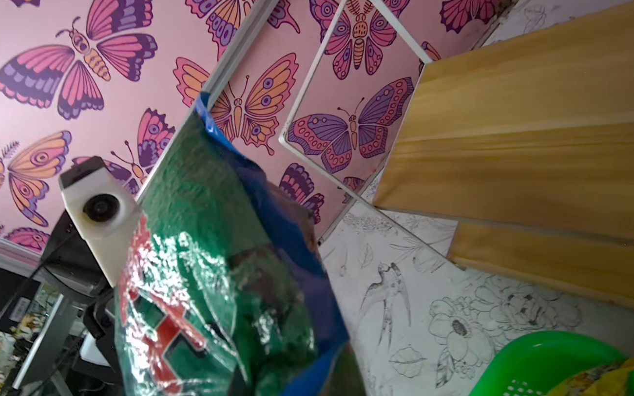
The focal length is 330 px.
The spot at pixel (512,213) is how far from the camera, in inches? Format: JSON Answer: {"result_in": 12.2}
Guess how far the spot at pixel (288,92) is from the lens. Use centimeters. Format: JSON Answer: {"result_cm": 67.5}
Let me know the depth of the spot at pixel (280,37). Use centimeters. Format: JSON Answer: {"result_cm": 62.1}
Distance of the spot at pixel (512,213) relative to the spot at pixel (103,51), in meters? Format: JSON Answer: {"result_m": 0.624}
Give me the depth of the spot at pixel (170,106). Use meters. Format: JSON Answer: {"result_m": 0.596}
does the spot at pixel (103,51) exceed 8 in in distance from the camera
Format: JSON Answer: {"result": true}
